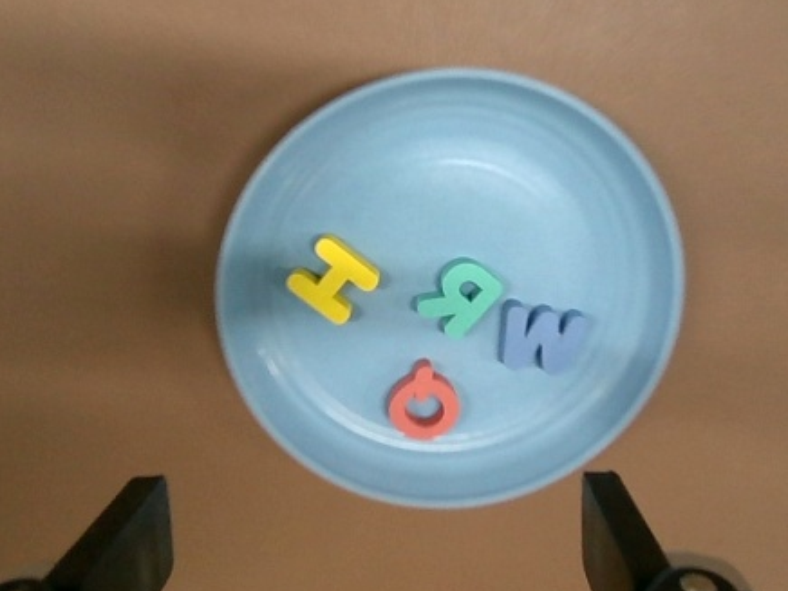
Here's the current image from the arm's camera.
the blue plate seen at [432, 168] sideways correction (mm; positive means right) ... +16
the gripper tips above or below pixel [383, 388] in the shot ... below
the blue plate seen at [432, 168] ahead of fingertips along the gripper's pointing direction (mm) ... 144
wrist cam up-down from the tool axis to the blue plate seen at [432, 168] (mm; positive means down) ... -68
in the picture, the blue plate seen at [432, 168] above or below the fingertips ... above
